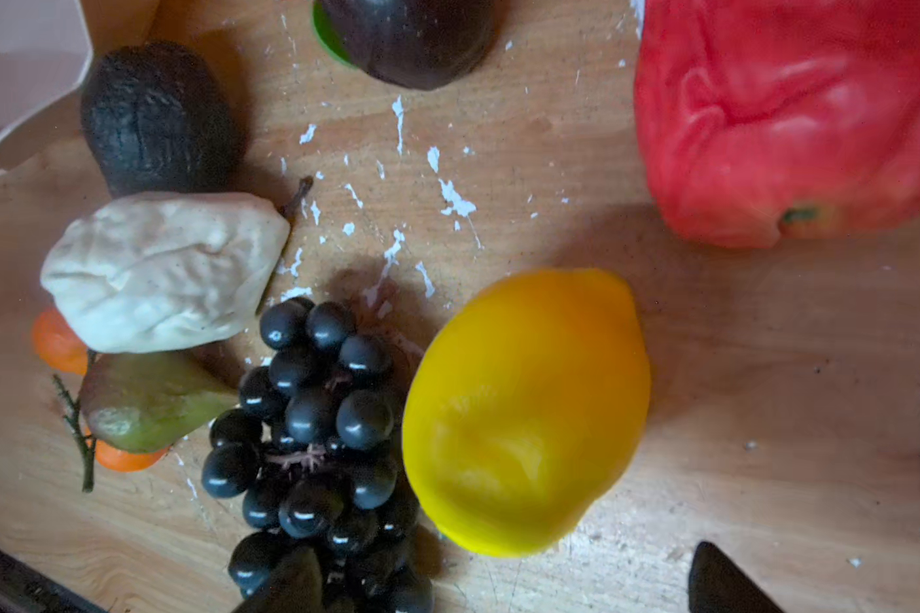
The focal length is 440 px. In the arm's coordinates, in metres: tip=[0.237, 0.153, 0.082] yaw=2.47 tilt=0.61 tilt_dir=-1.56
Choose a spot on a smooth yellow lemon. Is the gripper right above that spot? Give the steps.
Smooth yellow lemon: pixel (525, 411)
Spot straight below the gripper: (539, 530)
Offset right in the image ≈ -0.002 m
Offset up in the image ≈ 0.029 m
Image right, in the arm's axes = (cos(yaw), sin(yaw)) = (cos(2.47), sin(2.47)) = (-0.783, 0.622)
Image up, in the arm's axes = (-sin(yaw), cos(yaw)) = (-0.622, -0.783)
Move = offset right × image right + offset up × image up = -0.002 × (-0.783, 0.622) + 0.029 × (-0.622, -0.783) = (-0.016, -0.024) m
Target = tip + move = (0.237, 0.153) + (-0.016, -0.024) = (0.221, 0.129) m
Distance to move = √((-0.016)² + (-0.024)²) = 0.029 m
Lined up (within 0.02 m)? 0.029 ≥ 0.02, so no
